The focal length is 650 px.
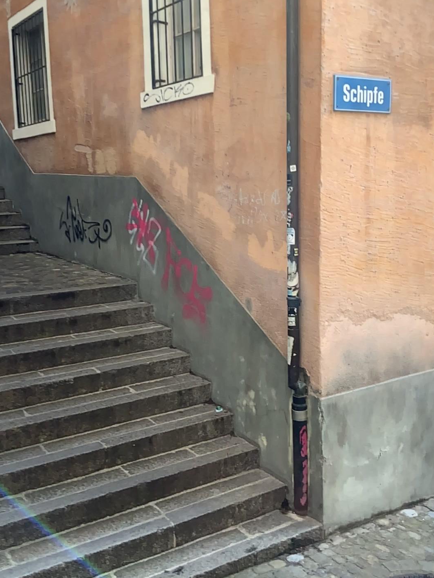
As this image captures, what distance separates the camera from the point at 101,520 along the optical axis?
404 cm

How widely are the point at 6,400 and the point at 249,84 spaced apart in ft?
9.11

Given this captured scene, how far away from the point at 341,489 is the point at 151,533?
1350 mm

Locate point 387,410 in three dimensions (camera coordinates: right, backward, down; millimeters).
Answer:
(1207, -4647, 859)

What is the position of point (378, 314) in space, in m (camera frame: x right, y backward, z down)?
(1.10, -4.49, 0.18)

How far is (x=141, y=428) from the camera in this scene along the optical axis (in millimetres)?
4740

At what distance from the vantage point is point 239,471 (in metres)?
4.64

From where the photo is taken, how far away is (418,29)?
4.39 meters

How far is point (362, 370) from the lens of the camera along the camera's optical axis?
14.7 ft

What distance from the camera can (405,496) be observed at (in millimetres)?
4871

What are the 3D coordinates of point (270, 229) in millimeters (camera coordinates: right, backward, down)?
(366, -4449, -409)

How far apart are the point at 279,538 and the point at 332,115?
270 cm

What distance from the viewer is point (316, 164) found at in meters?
4.05

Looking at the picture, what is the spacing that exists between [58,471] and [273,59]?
9.90 feet

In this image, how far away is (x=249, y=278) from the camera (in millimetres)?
4686

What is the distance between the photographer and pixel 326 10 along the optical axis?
3938 mm

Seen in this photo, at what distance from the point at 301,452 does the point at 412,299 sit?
135 centimetres
